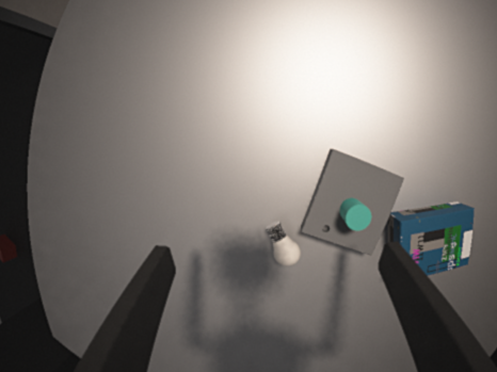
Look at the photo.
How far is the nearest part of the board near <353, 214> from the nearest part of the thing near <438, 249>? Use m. 0.005 m
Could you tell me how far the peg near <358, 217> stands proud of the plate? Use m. 0.022 m
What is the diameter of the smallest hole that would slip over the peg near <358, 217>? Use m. 0.017 m
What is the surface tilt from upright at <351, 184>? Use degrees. 90 degrees
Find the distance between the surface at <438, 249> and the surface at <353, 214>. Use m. 0.084 m
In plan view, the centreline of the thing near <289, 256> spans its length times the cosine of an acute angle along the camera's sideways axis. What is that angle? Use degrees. 63 degrees
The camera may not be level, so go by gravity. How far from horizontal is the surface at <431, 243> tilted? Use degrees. 0 degrees
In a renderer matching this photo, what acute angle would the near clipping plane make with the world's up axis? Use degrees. 76 degrees
